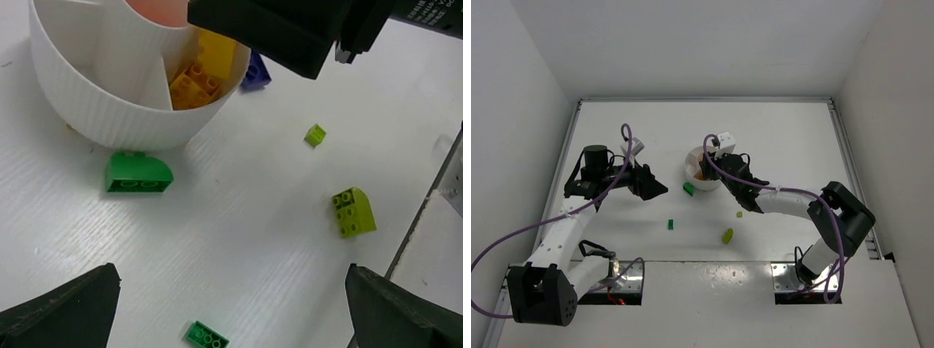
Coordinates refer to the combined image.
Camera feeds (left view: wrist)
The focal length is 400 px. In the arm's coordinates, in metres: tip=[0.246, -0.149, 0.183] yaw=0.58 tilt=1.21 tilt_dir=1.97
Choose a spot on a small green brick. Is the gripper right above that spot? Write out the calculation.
Small green brick: pixel (207, 339)
Going straight down, the gripper lands at: (141, 315)
Error right in the image ≈ 0.053 m
Error up in the image ≈ -0.018 m
Image right, in the arm's axes = (cos(yaw), sin(yaw)) = (cos(0.58), sin(0.58)) = (0.836, 0.548)
Image up, in the arm's axes = (-sin(yaw), cos(yaw)) = (-0.548, 0.836)
Move = error right × image right + error up × image up = 0.053 × (0.836, 0.548) + (-0.018) × (-0.548, 0.836) = (0.054, 0.014) m
New position = tip + move = (0.246, -0.149) + (0.054, 0.014) = (0.300, -0.135) m
Distance to move = √(0.054² + 0.014²) = 0.056 m
Lined up (within 0.02 m)? 0.056 ≥ 0.02, so no
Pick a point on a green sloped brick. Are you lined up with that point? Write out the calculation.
Green sloped brick: pixel (138, 172)
Going straight down, the gripper lands at: (141, 315)
Error right in the image ≈ -0.015 m
Error up in the image ≈ 0.103 m
Image right, in the arm's axes = (cos(yaw), sin(yaw)) = (cos(0.58), sin(0.58)) = (0.836, 0.548)
Image up, in the arm's axes = (-sin(yaw), cos(yaw)) = (-0.548, 0.836)
Move = error right × image right + error up × image up = -0.015 × (0.836, 0.548) + 0.103 × (-0.548, 0.836) = (-0.069, 0.078) m
New position = tip + move = (0.246, -0.149) + (-0.069, 0.078) = (0.177, -0.071) m
Distance to move = √((-0.069)² + 0.078²) = 0.104 m
Lined up (within 0.02 m)? 0.104 ≥ 0.02, so no
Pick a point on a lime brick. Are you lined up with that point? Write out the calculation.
Lime brick: pixel (353, 211)
Going straight down, the gripper lands at: (141, 315)
Error right in the image ≈ 0.198 m
Error up in the image ≈ 0.105 m
Image right, in the arm's axes = (cos(yaw), sin(yaw)) = (cos(0.58), sin(0.58)) = (0.836, 0.548)
Image up, in the arm's axes = (-sin(yaw), cos(yaw)) = (-0.548, 0.836)
Move = error right × image right + error up × image up = 0.198 × (0.836, 0.548) + 0.105 × (-0.548, 0.836) = (0.108, 0.196) m
New position = tip + move = (0.246, -0.149) + (0.108, 0.196) = (0.354, 0.047) m
Distance to move = √(0.108² + 0.196²) = 0.224 m
Lined up (within 0.02 m)? 0.224 ≥ 0.02, so no
